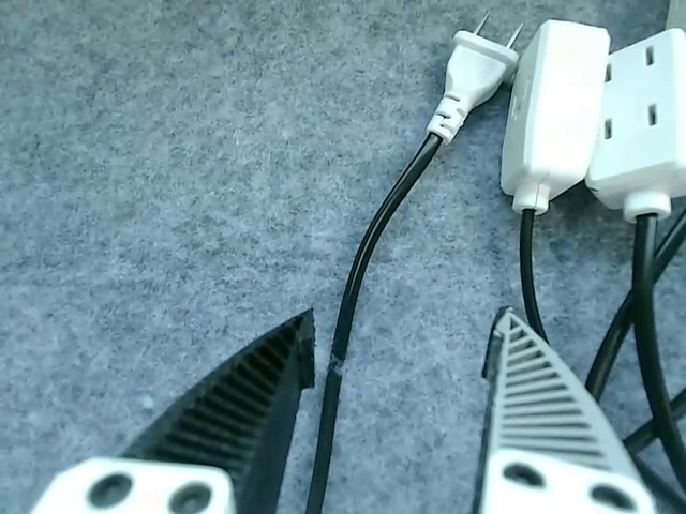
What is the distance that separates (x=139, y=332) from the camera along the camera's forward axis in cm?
16.0

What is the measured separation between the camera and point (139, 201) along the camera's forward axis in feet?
0.559

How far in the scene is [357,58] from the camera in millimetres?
175

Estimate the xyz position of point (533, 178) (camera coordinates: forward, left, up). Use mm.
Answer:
(139, -54, 23)

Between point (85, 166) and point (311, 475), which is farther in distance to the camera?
point (85, 166)

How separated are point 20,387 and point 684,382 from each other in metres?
0.206

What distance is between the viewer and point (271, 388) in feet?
0.341

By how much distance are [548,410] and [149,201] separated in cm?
14.1

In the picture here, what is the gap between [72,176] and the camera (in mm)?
176

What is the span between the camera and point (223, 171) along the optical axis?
17.0 cm

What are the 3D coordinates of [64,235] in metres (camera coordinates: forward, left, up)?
(0.170, 0.098, 0.008)

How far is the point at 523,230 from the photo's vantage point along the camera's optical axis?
0.145 metres

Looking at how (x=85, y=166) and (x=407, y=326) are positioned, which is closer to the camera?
(x=407, y=326)

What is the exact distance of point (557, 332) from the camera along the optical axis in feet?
0.483

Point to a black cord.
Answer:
[364, 257]

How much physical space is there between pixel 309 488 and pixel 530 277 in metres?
0.090

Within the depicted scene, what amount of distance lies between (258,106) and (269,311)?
74mm

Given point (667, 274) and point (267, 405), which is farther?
point (667, 274)
